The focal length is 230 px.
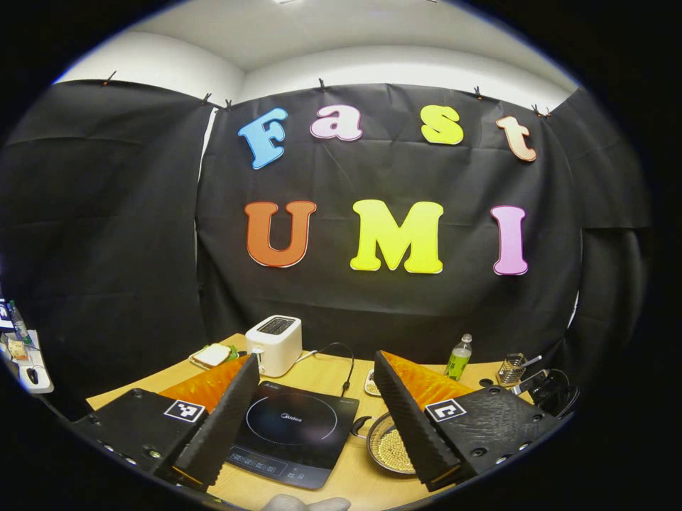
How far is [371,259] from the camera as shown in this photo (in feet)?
2.681

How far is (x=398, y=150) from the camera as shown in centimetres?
78.8

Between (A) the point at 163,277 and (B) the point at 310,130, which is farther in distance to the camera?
(B) the point at 310,130

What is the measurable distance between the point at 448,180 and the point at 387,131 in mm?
332

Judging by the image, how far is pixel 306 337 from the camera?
0.850 metres

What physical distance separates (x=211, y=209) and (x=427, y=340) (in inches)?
44.19

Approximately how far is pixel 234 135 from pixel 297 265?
0.829 metres

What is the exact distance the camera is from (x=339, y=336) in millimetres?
829

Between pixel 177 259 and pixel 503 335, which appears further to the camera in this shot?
pixel 177 259

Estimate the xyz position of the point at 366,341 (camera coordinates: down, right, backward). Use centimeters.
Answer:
(37.4, 10.2, -81.1)

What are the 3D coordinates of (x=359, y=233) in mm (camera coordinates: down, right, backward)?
(-92, 67, -823)

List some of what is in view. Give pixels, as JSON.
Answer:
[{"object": "cooktop", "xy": [294, 433]}, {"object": "pot", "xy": [386, 446]}]

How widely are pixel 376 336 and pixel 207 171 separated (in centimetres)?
115.3

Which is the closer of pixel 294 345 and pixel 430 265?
pixel 294 345

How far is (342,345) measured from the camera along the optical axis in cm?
82.6

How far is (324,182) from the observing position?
0.851m

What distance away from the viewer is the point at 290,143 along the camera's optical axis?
0.869 metres

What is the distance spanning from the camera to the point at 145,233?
651 millimetres
